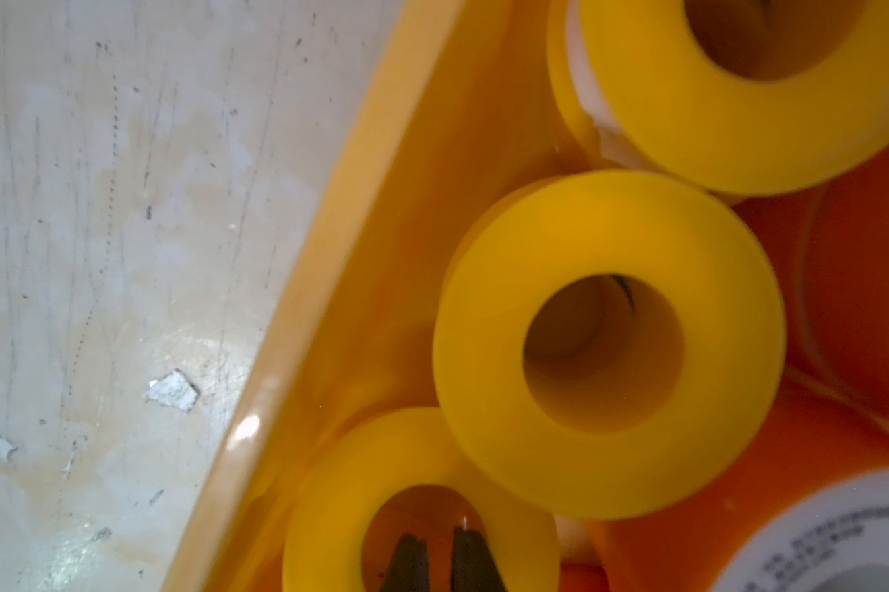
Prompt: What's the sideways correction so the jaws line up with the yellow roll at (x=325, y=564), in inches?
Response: 0.9 inches to the left.

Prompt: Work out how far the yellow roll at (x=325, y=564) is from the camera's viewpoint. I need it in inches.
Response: 3.6 inches.

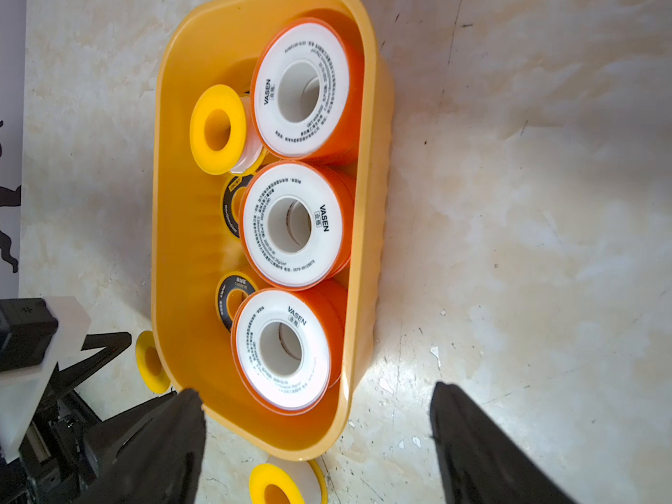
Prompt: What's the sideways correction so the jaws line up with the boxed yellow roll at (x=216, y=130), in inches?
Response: 3.1 inches to the left.

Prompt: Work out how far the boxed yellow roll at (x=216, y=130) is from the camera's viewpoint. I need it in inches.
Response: 9.6 inches.

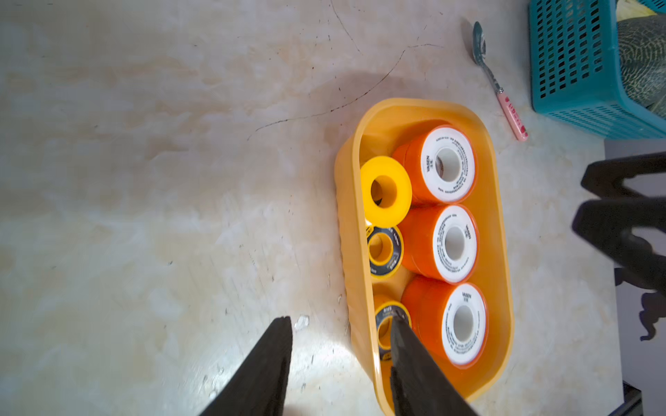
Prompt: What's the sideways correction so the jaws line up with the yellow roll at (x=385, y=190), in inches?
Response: 1.8 inches to the right.

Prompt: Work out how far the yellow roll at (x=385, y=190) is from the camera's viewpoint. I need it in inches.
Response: 8.3 inches.

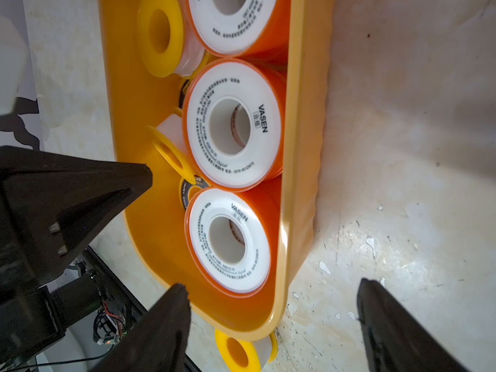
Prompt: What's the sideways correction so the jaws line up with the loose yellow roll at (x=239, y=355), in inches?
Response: 1.4 inches to the left.

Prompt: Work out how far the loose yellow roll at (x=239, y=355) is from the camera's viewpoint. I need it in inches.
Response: 9.1 inches.

